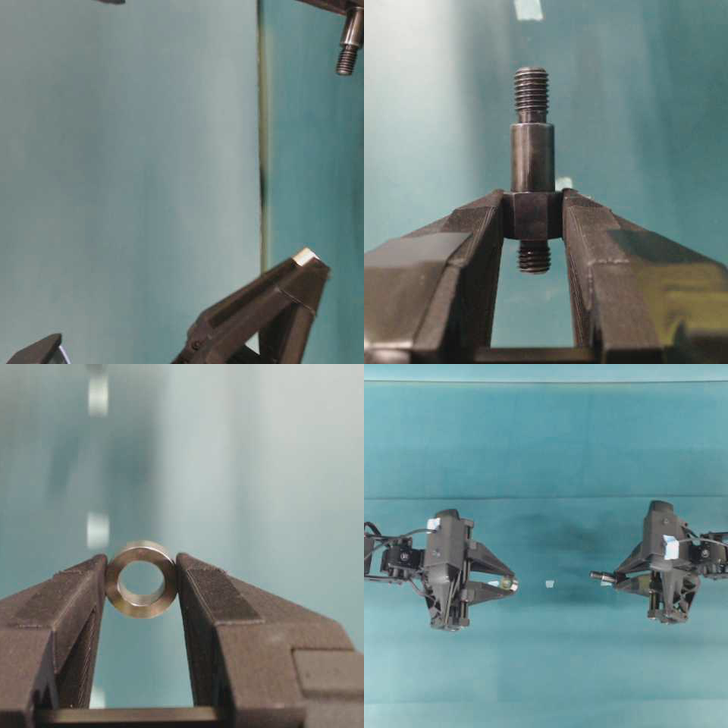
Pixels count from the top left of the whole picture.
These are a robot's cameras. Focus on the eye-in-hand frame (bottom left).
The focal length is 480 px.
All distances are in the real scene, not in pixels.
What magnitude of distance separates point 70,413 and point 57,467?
0.126ft

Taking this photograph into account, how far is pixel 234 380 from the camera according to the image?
12.71 inches

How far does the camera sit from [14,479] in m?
0.274

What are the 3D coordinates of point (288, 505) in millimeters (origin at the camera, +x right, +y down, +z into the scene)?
(64, -24, 295)

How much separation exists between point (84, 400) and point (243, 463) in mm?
107

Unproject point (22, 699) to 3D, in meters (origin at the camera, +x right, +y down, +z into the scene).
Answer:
(-0.022, 0.021, 0.065)

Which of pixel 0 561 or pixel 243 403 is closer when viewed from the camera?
pixel 0 561

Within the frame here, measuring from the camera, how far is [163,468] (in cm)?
29.3

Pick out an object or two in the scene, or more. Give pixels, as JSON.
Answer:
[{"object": "washer", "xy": [136, 605]}]

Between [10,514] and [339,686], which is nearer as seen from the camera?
[339,686]

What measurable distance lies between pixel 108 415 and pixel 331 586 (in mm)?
169

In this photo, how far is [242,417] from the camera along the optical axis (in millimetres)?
314

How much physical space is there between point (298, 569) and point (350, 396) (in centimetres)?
13.4

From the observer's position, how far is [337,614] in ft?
0.889

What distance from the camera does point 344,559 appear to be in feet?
0.937

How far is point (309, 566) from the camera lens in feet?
0.920

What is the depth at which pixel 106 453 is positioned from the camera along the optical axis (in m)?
0.291

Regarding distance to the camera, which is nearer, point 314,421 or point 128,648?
point 128,648
